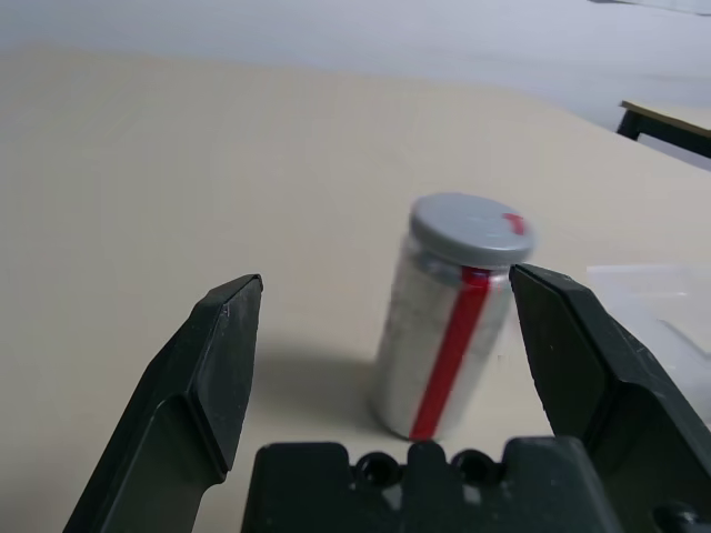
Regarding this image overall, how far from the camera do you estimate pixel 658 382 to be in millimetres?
74

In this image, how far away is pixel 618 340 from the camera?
0.084 m

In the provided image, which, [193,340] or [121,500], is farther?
[193,340]

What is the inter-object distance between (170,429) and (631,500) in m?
0.081

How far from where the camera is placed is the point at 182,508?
8.0cm

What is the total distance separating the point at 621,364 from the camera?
7.8 cm

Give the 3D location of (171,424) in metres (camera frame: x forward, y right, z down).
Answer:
(0.077, -0.034, 0.028)

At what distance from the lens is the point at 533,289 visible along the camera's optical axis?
4.40 inches

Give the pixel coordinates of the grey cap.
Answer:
(468, 225)

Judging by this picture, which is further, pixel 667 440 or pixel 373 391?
pixel 373 391

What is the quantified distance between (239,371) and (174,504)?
0.031 metres

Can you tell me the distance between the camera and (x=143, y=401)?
0.246 feet

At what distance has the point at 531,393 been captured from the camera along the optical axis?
0.846 feet

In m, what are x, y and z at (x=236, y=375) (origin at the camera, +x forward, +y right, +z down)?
(0.099, -0.029, 0.025)

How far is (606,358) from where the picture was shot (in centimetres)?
8.0

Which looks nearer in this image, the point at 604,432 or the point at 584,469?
the point at 584,469
